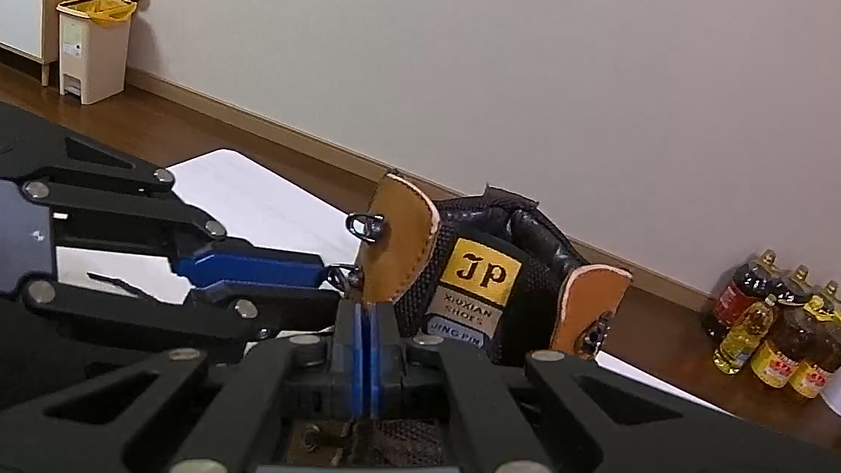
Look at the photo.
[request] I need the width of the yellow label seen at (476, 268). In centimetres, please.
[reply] Best guess: 1.8 centimetres.
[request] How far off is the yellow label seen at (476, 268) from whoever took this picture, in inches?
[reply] Roughly 8.0 inches.
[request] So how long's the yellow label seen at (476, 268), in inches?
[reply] Roughly 1.1 inches.
